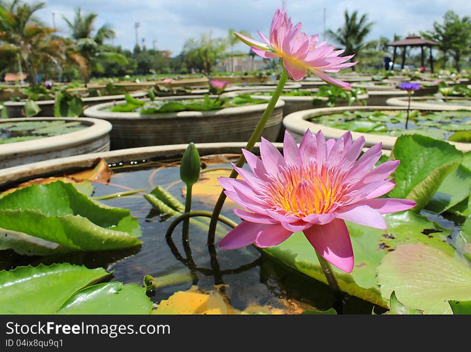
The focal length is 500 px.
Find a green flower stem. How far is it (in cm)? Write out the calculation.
Position in the image: (249, 148)
Endpoints: (207, 241), (286, 69)
Span in the image = sqrt((286 - 207)^2 + (241 - 69)^2) = 189 px
True span ≈ 16.5 cm
Depth = focal length * true span / span in the image = 500 * 16.5 / 189 = 43.7 cm
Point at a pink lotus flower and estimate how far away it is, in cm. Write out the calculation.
Position in the image: (311, 194)
Endpoints: (229, 197), (395, 185)
Span in the image = sqrt((395 - 229)^2 + (197 - 185)^2) = 166 px
True span ≈ 11.5 cm
Depth = focal length * true span / span in the image = 500 * 11.5 / 166 = 34.6 cm
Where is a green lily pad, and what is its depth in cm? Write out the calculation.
Position in the image: (365, 251)
Endpoints: (260, 249), (450, 231)
Span in the image = sqrt((450 - 260)^2 + (249 - 231)^2) = 191 px
True span ≈ 17.8 cm
Depth = focal length * true span / span in the image = 500 * 17.8 / 191 = 46.6 cm
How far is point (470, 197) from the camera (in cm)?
54.9
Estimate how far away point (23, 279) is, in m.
0.41
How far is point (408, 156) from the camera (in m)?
0.56
